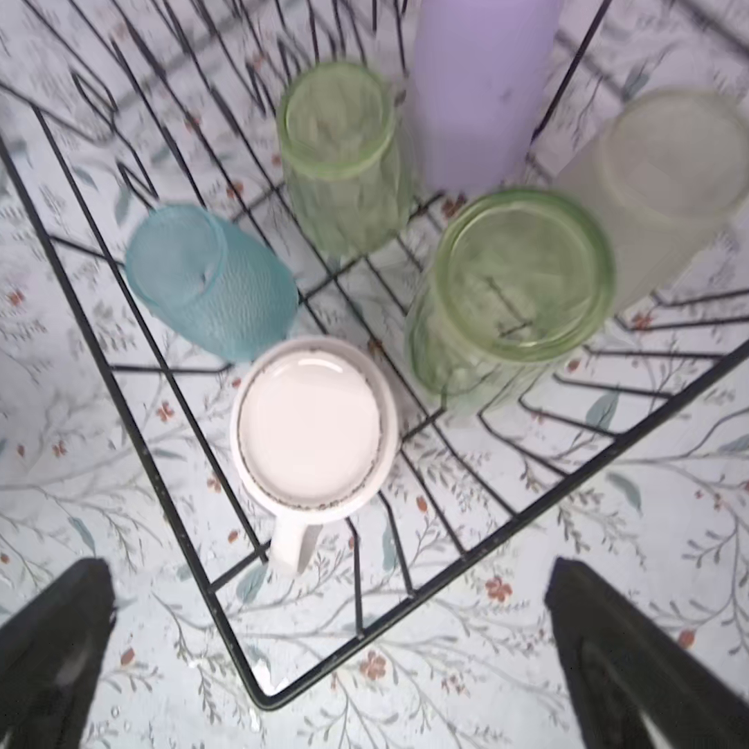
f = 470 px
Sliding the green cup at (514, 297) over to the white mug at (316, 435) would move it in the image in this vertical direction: down.
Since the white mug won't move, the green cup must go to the left in the image to meet it.
